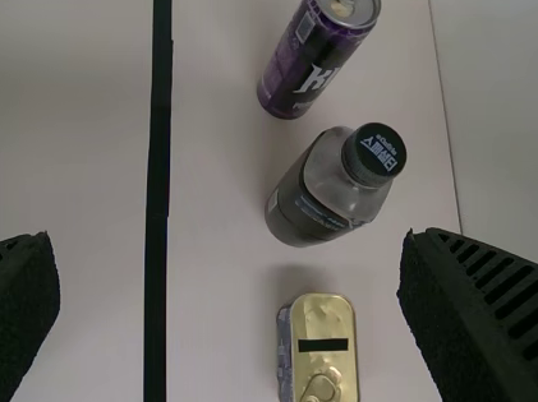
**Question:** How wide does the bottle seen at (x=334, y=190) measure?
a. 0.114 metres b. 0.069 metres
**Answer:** b

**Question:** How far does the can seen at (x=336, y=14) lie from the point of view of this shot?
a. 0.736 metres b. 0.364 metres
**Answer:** b

